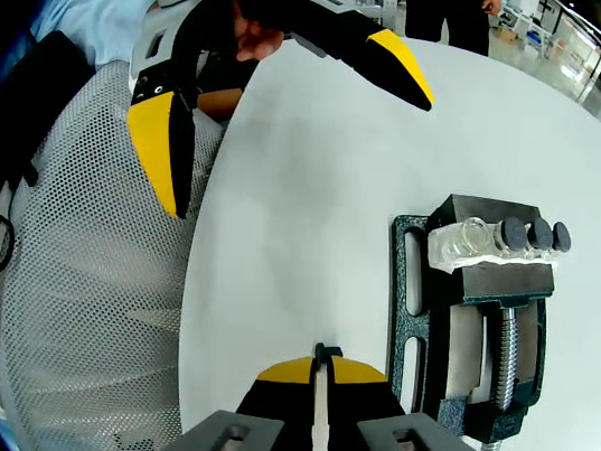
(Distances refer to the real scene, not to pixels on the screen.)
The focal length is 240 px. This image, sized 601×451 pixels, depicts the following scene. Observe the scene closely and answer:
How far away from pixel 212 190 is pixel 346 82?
0.643 ft

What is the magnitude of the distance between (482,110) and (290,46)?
1.021 feet

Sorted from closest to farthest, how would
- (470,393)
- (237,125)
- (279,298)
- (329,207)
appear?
(470,393) → (279,298) → (329,207) → (237,125)

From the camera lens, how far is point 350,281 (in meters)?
0.148

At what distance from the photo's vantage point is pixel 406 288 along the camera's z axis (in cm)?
13.8

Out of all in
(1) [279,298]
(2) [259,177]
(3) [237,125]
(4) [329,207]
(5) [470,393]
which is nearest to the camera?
(5) [470,393]

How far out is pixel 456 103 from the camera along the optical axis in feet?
0.678

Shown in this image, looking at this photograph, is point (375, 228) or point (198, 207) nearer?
point (375, 228)

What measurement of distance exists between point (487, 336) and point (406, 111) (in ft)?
0.711

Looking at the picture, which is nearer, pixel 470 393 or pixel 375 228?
pixel 470 393

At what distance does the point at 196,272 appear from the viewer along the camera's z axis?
0.557 ft

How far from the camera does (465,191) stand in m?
0.160

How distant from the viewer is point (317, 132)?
209 mm

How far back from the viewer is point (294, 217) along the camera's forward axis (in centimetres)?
17.5

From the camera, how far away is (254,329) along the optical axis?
0.145 m

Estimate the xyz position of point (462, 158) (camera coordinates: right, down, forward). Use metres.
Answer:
(0.147, -0.065, 0.174)

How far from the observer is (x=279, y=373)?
0.081 metres

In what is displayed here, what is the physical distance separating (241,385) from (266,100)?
278 mm

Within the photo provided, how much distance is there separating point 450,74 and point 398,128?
0.174m

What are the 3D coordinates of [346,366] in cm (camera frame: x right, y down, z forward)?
(1.9, 6.3, 9.1)

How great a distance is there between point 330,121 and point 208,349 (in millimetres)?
223

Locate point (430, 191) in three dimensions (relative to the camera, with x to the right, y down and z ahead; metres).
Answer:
(0.102, -0.028, 0.165)

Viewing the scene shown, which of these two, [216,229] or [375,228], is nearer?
[375,228]
